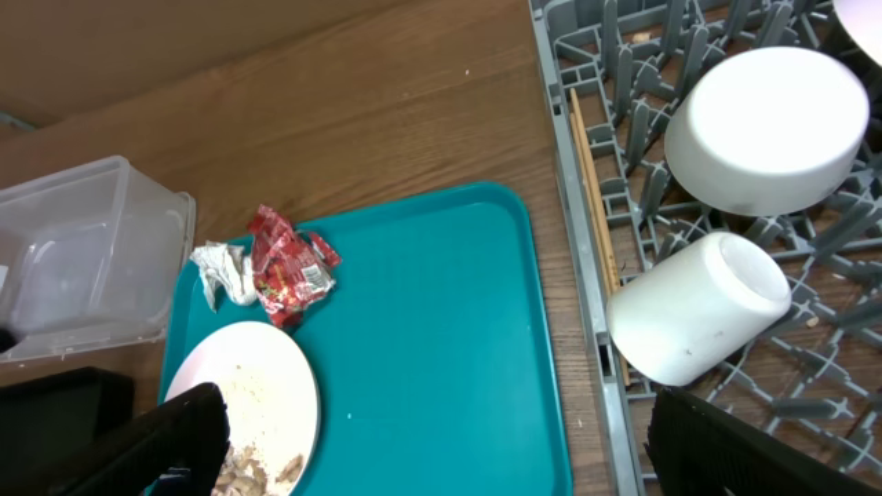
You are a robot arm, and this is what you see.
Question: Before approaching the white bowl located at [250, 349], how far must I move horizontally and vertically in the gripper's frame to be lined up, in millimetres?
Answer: left 194mm / down 215mm

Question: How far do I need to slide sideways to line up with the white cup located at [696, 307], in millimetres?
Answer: right 145mm

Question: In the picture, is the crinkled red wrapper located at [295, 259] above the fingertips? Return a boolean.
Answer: true

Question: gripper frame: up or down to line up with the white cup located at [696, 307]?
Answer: down

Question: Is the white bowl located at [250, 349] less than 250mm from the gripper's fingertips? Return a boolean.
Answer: false

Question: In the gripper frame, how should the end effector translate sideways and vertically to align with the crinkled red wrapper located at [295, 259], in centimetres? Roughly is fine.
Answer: left 15cm / down 14cm

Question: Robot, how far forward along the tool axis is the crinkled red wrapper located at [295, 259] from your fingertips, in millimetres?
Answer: approximately 346mm

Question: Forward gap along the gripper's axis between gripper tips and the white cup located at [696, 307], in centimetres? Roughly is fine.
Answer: approximately 14cm

